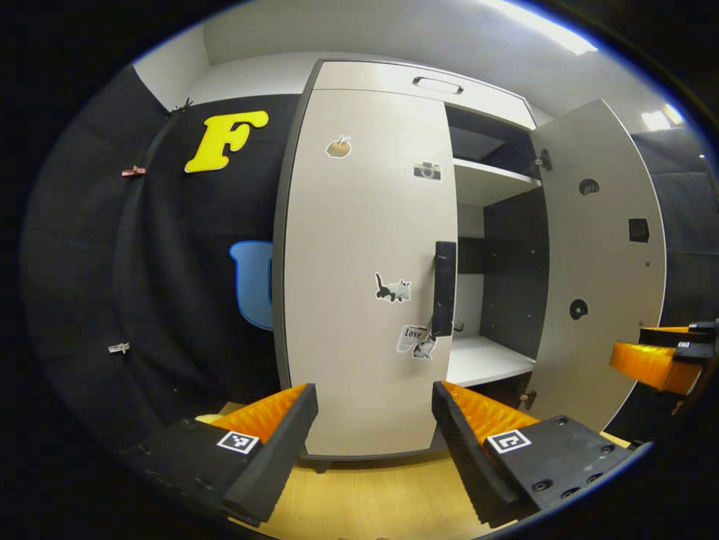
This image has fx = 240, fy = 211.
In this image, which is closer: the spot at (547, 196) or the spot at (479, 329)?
The spot at (547, 196) is nearer.
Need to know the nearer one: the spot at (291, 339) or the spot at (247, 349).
The spot at (291, 339) is closer to the camera.
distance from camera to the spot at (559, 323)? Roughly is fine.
I'd estimate 33 cm.
